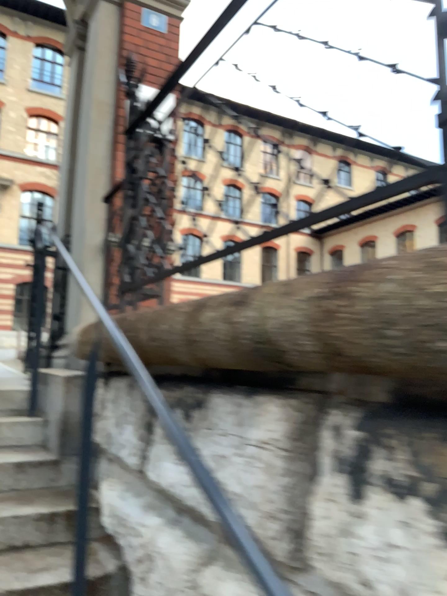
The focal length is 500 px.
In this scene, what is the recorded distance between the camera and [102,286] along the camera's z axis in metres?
3.63

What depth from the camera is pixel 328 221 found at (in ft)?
3.66

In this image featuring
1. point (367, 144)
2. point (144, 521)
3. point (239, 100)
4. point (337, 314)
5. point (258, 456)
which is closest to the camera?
point (337, 314)

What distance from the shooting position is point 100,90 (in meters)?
3.98

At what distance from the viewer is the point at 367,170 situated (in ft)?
3.39

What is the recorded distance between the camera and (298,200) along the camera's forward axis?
122 cm

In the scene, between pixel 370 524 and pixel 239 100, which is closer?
pixel 370 524

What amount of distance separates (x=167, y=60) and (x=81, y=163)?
1.10m

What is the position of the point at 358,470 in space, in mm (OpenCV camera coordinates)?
(234, 307, 859)

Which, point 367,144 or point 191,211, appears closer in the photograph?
point 367,144

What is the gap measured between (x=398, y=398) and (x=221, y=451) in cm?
52

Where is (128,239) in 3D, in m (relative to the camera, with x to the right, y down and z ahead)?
(-0.46, -0.25, 2.45)

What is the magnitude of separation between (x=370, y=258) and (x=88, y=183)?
3.38m

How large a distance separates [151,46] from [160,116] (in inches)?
89.9

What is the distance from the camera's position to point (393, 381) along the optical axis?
0.86 meters

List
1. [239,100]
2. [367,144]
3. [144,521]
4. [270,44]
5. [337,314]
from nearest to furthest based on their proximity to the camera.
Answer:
[337,314], [367,144], [270,44], [239,100], [144,521]

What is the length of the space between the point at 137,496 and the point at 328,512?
1.07 m

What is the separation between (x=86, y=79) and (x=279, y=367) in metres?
4.06

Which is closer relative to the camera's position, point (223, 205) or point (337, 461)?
point (337, 461)

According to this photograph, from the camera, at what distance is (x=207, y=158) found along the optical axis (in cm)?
169

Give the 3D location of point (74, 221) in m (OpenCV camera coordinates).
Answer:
(-1.21, -0.57, 4.09)

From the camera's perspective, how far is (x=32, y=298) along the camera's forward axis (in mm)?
2938

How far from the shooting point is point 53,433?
251cm
